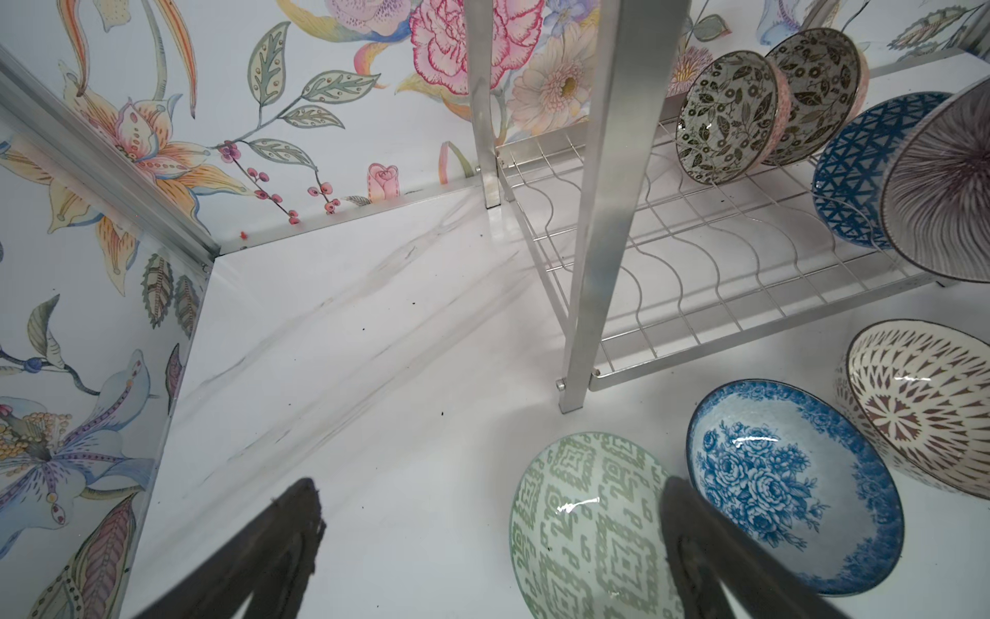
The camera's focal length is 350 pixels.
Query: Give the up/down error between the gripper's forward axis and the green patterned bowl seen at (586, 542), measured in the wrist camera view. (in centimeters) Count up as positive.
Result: -18.6
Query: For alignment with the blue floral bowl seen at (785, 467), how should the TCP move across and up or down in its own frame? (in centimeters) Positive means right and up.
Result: (22.4, -13.4)
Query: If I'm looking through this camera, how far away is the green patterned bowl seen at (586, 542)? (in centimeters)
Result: 26.6
